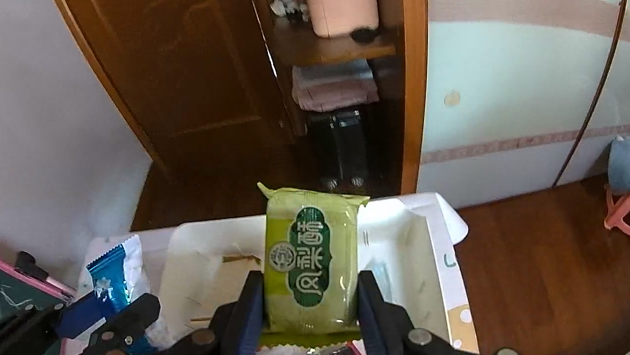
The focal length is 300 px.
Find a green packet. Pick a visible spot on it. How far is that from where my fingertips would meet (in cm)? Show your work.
Where the fingertips would meet: at (312, 283), depth: about 12.9 cm
Green packet: at (313, 228), depth: about 11.7 cm
Forward = object depth - fingertip depth = 11.7 - 12.9 = -1.2 cm
Right of the fingertips: about 0.0 cm
Down from the fingertips: about -2.5 cm
Total distance = sqrt(forward^2 + right^2 + down^2) = sqrt((-1.2)^2 + 0.0^2 + (-2.5)^2) = 2.8 cm
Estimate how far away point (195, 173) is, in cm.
154.2
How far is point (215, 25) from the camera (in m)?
1.029
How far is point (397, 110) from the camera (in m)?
0.791
